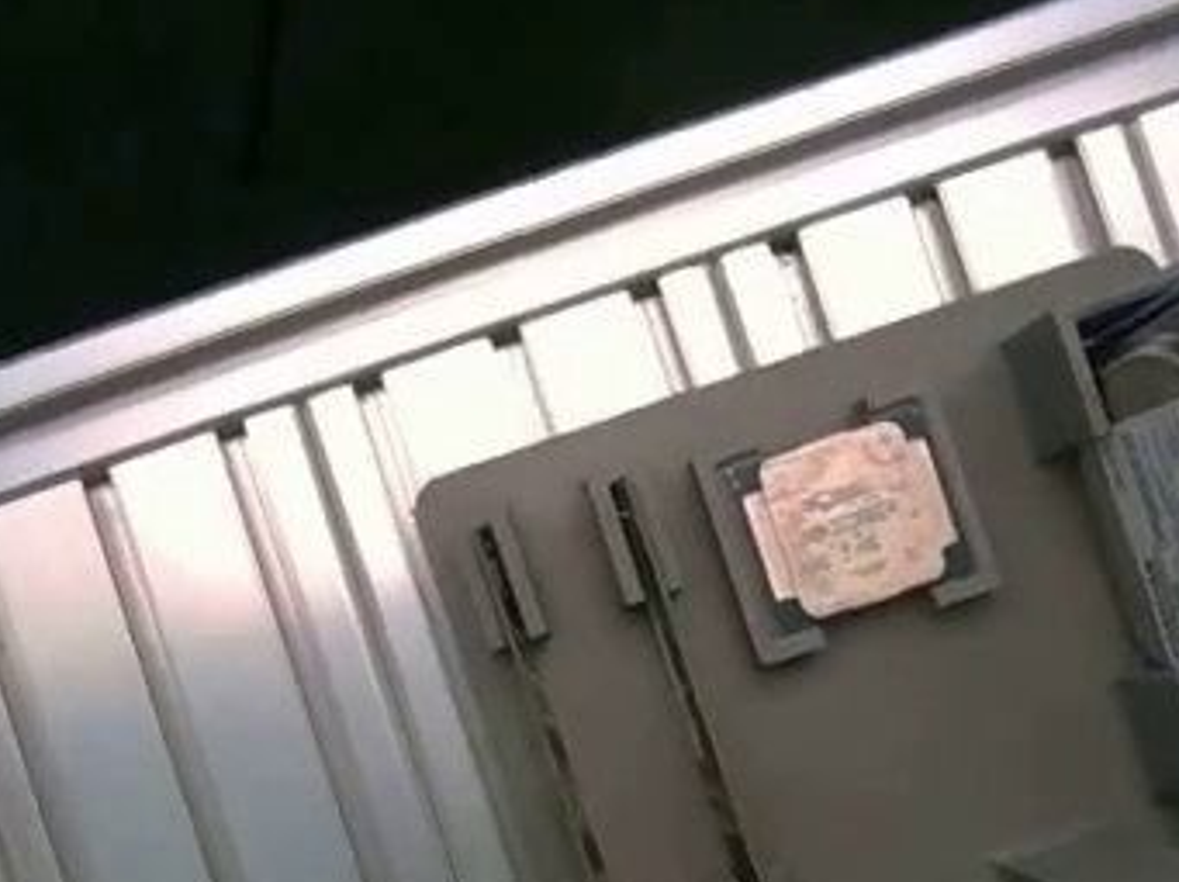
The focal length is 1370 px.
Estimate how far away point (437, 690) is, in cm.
37.2
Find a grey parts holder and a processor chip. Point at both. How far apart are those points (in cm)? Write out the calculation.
Grey parts holder: pixel (769, 804), depth ≈ 36.0 cm
Processor chip: pixel (852, 524), depth ≈ 34.7 cm
Gap in the image plane ≈ 7.5 cm
Depth gap = 36.0 - 34.7 = 1.3 cm
Straight-line distance = √(gap in the image plane² + depth gap²) = √(7.5² + 1.3²) = 7.6 cm
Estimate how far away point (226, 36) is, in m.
1.220
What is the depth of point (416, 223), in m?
0.375
